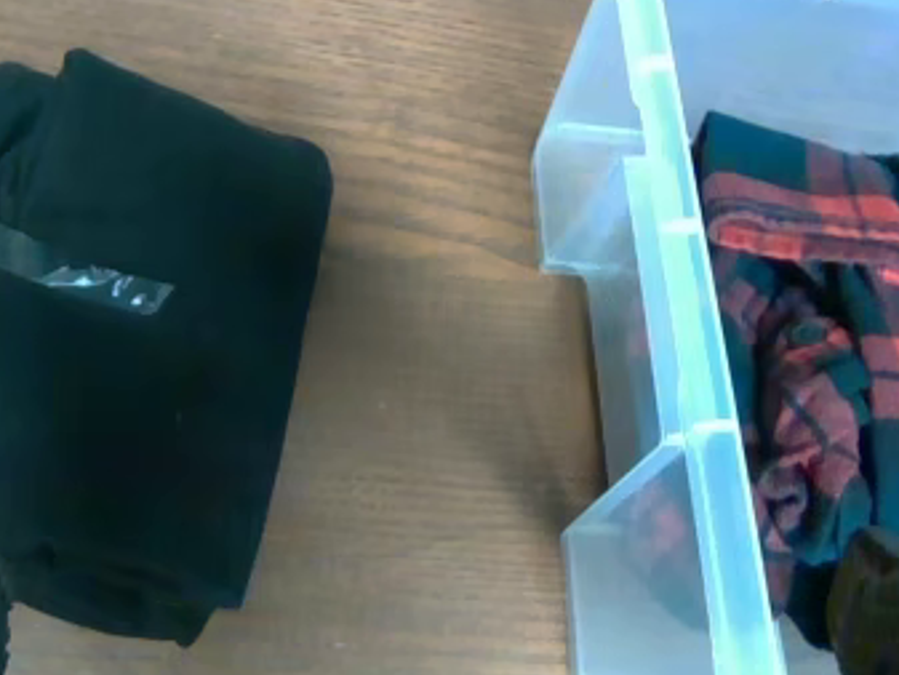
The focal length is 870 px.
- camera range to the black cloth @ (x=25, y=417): 24.3 cm.
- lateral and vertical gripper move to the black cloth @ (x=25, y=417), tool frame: Left 10.5 cm, then down 7.2 cm.
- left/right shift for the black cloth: Left 10.5 cm.
